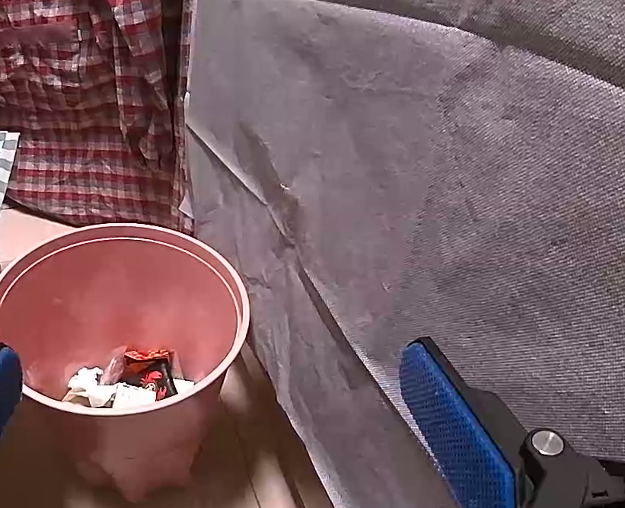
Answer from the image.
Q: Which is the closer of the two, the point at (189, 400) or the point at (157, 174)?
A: the point at (189, 400)
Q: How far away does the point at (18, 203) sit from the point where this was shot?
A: 903 mm
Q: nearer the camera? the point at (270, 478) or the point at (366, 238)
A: the point at (366, 238)
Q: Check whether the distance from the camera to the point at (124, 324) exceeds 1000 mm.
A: no
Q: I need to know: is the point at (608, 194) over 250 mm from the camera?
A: no
